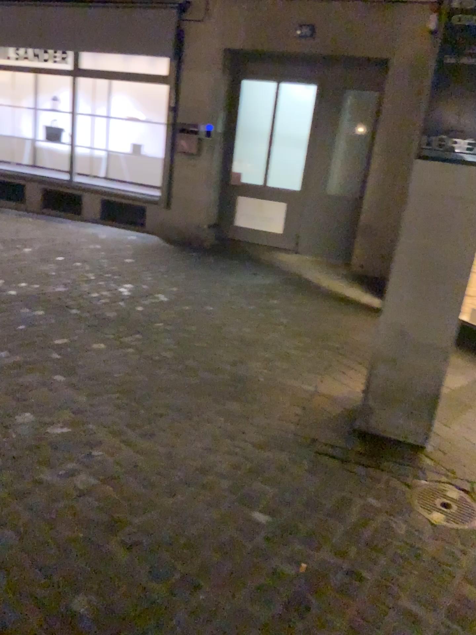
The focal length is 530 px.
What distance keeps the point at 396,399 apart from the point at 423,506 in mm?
577

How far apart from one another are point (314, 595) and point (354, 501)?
0.55 m

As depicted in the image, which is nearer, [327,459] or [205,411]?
[327,459]

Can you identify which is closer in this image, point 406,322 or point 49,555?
point 49,555

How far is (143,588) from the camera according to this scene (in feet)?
5.55

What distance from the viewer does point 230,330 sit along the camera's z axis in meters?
4.10

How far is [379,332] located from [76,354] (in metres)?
1.91

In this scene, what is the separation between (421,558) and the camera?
191cm

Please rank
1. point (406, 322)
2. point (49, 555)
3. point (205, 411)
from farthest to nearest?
point (205, 411) → point (406, 322) → point (49, 555)

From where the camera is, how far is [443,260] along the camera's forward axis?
241 cm

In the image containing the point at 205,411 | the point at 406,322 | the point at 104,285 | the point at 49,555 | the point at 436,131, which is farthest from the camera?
the point at 104,285

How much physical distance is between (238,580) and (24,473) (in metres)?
1.01

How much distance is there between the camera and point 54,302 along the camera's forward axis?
4316 mm

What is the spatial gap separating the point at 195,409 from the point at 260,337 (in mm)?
1270

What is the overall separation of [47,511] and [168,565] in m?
0.54

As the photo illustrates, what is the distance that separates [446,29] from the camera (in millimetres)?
2225

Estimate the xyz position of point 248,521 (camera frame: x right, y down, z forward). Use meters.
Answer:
(0.04, 0.79, 2.01)

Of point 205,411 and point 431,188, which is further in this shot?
point 205,411

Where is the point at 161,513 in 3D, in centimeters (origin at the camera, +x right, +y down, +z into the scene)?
(-29, 77, 202)

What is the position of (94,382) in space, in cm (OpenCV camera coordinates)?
(-82, 41, 305)

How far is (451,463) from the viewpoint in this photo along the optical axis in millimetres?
2533

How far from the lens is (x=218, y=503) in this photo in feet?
6.86

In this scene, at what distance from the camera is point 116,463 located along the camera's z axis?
2.30 meters
